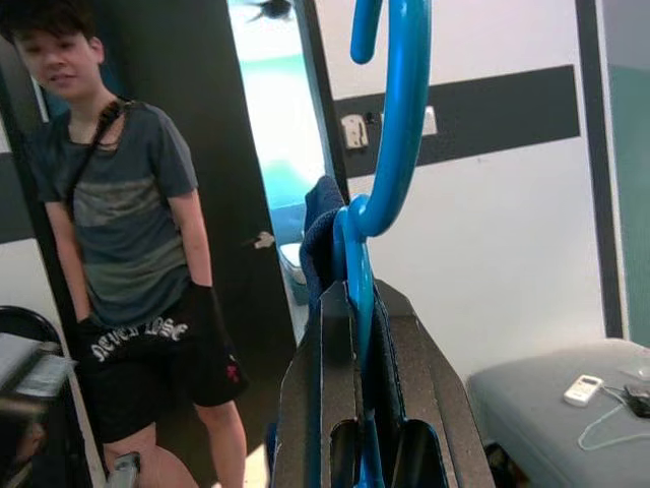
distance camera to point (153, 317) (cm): 102.7
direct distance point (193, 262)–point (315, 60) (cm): 63.5
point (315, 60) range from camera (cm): 111.7
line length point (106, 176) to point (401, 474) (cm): 108.3
